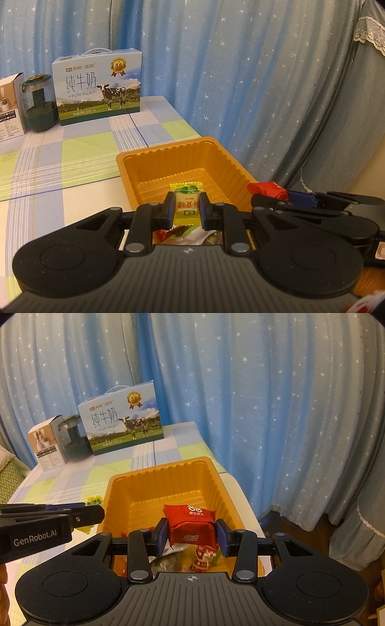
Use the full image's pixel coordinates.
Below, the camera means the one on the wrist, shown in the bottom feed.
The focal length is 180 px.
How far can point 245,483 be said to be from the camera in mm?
950

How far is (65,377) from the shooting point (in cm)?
66.5

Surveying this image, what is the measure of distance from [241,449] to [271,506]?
1.842 feet

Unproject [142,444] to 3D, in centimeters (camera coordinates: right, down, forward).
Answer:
(-17.4, -12.4, 61.3)

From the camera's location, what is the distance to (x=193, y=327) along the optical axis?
52.6 centimetres

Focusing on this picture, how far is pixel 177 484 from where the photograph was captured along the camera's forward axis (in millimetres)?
381

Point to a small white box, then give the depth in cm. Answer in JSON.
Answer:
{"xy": [49, 443], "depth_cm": 52.6}

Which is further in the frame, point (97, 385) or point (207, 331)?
point (97, 385)

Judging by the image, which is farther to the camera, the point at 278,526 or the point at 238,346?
the point at 278,526

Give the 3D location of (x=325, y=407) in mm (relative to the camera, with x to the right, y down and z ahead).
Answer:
(630, -341, 625)

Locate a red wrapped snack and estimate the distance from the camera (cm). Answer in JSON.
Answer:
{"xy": [191, 522], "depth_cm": 13.0}

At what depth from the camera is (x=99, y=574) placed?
5.3 cm

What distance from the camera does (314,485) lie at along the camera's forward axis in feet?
2.839

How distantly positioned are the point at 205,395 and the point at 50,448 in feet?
2.206

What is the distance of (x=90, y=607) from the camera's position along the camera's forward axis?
1.44 inches

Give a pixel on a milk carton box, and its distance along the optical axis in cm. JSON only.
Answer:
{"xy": [125, 421], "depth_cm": 56.2}

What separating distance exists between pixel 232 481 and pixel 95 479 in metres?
0.382

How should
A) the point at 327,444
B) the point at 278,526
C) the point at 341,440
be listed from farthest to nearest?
1. the point at 278,526
2. the point at 327,444
3. the point at 341,440

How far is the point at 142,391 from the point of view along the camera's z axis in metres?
0.517

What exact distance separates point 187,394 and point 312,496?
897mm

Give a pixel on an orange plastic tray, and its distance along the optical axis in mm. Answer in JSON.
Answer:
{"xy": [134, 486], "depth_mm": 369}
